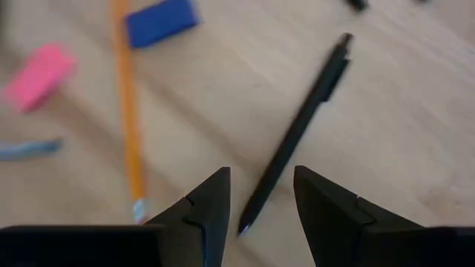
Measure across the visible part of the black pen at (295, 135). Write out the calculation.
Real size ≈ 15.0 cm
Endpoints: (242, 232), (352, 34)
Apparent size = √((352 − 242)² + (232 − 34)²) = 227 px
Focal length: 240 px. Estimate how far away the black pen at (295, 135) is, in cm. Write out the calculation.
Depth = focal length × real size / apparent size = 240 × 15.0 / 227 = 15.9 cm
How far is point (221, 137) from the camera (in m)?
0.164
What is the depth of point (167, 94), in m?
0.166
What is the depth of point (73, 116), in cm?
17.1
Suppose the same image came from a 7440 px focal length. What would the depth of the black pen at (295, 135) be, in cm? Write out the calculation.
Depth = focal length × real size / apparent size = 7440 × 15.0 / 227 = 491.6 cm
